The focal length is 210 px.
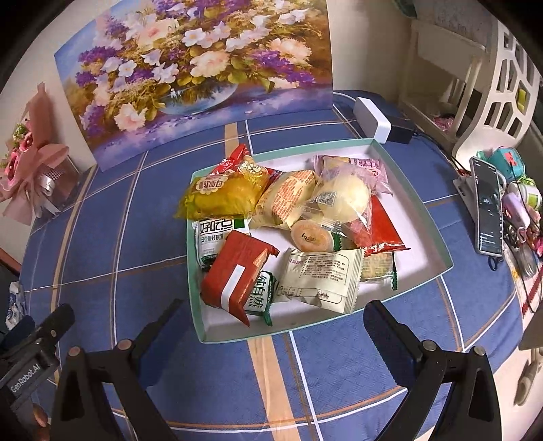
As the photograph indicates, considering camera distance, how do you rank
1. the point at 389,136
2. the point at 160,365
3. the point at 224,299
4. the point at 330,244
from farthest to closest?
the point at 389,136
the point at 330,244
the point at 224,299
the point at 160,365

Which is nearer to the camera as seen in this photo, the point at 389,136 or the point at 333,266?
the point at 333,266

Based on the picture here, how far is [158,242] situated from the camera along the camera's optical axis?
267 millimetres

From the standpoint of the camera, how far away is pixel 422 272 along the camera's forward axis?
8.20 inches

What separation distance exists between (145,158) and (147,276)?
28.9 centimetres

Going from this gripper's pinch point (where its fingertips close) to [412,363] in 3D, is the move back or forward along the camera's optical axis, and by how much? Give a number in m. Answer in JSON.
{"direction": "back", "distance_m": 0.075}

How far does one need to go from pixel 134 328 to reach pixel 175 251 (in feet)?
0.402

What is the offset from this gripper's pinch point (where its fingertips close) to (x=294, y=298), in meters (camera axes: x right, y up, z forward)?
(0.017, -0.019, 0.059)

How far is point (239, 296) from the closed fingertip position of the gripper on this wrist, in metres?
0.053

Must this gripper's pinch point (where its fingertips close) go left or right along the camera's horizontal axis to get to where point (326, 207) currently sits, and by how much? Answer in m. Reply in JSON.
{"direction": "right", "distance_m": 0.049}

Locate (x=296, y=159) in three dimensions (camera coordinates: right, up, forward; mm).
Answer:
(32, 120, 302)

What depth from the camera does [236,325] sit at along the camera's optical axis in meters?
0.205

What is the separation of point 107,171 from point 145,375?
1.812 feet

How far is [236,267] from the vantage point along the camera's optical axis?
0.601ft

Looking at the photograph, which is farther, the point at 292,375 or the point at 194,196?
the point at 194,196

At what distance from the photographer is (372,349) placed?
7.06 inches

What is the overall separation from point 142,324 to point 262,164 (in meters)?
0.282

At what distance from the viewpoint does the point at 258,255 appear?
188mm

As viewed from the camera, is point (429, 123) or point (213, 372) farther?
point (429, 123)

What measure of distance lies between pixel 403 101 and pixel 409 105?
0.099ft

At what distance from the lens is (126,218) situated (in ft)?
0.975

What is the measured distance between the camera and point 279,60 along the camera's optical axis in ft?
0.969

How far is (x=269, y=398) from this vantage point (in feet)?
0.545

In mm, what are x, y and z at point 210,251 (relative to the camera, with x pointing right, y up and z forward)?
(-70, -14, 218)

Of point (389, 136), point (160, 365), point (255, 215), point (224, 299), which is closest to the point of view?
point (160, 365)

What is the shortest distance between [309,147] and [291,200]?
0.118 metres

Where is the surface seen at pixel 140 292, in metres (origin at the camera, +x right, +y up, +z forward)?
(-0.182, -0.073, 0.232)
